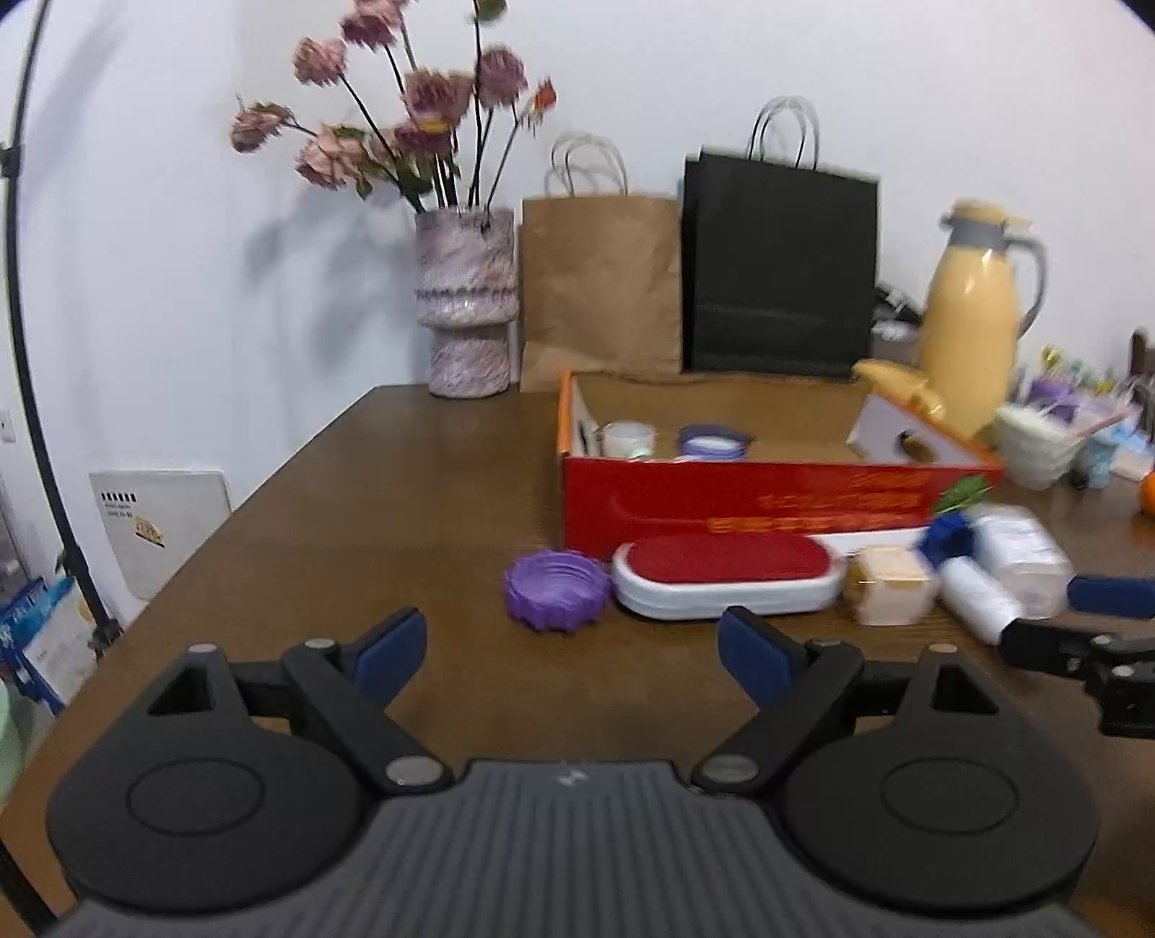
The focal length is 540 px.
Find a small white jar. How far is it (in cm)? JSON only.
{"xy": [627, 438], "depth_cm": 47.1}
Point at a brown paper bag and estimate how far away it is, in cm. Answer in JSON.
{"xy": [600, 281], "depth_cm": 64.8}
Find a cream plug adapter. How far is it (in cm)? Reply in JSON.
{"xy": [890, 592], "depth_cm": 25.4}
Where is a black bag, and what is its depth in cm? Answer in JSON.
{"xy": [778, 265], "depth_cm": 59.5}
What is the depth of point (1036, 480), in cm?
43.1
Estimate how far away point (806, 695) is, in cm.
7.7
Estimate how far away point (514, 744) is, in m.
0.20
